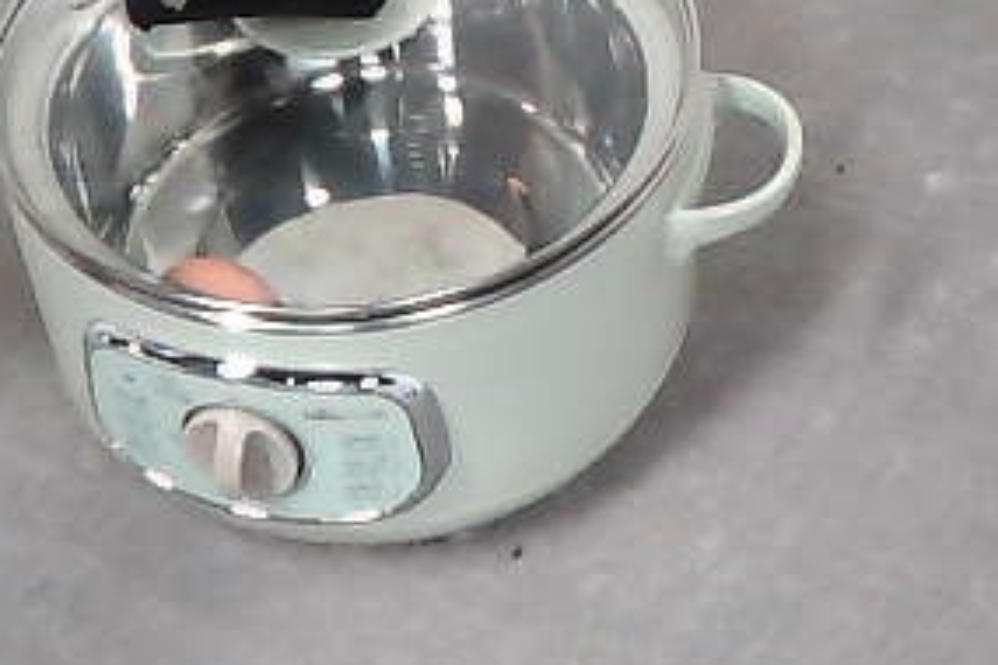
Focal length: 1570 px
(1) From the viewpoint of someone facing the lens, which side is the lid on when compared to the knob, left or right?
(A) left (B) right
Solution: A
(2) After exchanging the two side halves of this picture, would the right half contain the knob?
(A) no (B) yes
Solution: B
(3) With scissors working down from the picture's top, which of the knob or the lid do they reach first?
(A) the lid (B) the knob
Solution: A
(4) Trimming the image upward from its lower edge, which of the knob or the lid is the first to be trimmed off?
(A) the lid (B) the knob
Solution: B
